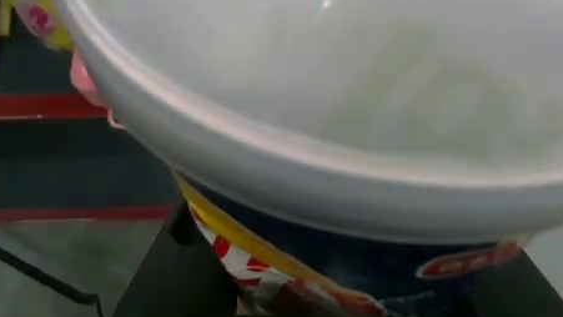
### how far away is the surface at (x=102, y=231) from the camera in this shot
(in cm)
102.4

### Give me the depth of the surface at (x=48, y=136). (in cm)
97.7

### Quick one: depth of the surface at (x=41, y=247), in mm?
1014

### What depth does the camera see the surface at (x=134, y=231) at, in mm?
1021

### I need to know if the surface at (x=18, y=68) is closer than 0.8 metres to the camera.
Yep

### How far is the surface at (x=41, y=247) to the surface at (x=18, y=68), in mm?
580

